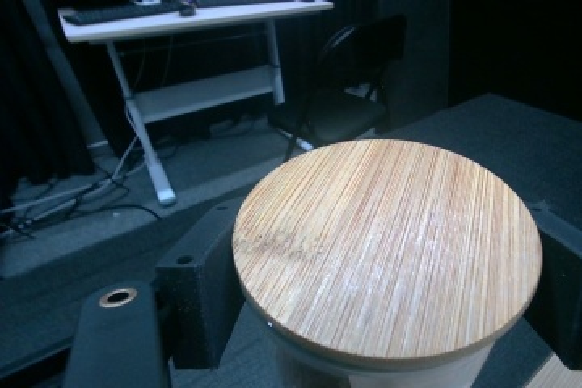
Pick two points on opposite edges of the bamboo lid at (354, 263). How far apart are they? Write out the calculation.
True size ≈ 6.2 cm
Opposite edges: (235, 263), (540, 263)
Size in the image = 540 - 235 = 305 px
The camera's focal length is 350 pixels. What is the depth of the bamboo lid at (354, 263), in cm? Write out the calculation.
Distance from the camera = focal length · true size / size in the image = 350 · 6.2 / 305 = 7.1 cm
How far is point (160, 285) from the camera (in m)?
0.070
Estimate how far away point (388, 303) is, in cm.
6.4
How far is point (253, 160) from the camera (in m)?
1.871
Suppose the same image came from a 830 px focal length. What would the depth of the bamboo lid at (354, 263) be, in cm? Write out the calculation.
Distance from the camera = focal length · true size / size in the image = 830 · 6.2 / 305 = 16.9 cm
